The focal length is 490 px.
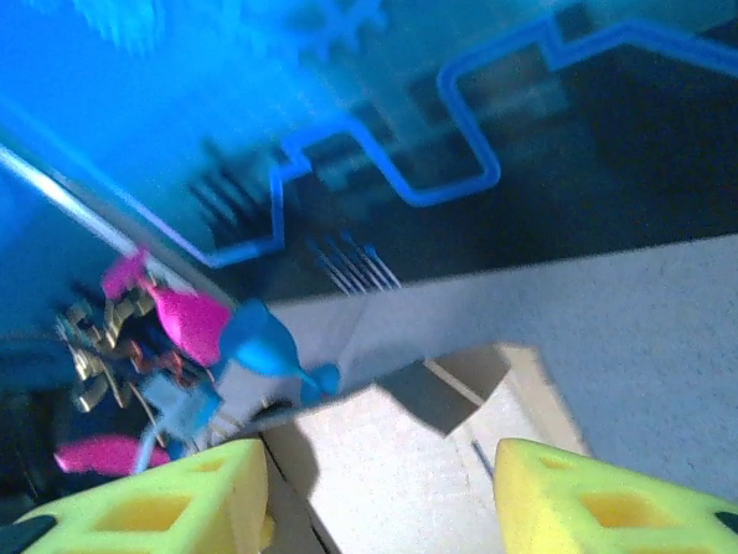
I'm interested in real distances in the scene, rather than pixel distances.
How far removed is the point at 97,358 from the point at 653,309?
610mm

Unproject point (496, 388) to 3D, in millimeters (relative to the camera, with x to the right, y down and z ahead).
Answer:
(58, 50, 219)

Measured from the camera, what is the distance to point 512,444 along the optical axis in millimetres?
85

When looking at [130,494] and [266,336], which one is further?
[266,336]

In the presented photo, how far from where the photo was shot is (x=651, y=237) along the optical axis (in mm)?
531

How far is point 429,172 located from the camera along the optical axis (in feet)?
1.841

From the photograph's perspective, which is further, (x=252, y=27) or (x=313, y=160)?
(x=313, y=160)

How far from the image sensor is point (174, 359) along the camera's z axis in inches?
25.86

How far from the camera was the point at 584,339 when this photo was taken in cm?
52.1

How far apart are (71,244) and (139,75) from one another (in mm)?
383

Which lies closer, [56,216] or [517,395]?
[517,395]

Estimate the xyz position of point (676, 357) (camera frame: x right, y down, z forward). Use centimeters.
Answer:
(29.2, 7.6, 45.4)

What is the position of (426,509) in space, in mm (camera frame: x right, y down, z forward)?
(34, 137, 282)

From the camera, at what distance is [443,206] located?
598 millimetres

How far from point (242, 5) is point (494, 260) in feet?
1.359

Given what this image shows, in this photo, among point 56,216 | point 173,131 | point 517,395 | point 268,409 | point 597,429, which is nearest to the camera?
point 517,395

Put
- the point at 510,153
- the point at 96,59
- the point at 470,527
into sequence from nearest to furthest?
the point at 470,527
the point at 510,153
the point at 96,59

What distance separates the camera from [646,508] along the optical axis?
0.067 metres

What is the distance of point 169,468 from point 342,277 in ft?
2.393

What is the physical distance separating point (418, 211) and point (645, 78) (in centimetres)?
28.8

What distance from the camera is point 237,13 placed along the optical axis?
47.6cm

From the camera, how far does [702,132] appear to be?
1.382 ft

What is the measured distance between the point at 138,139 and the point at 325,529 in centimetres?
58.1
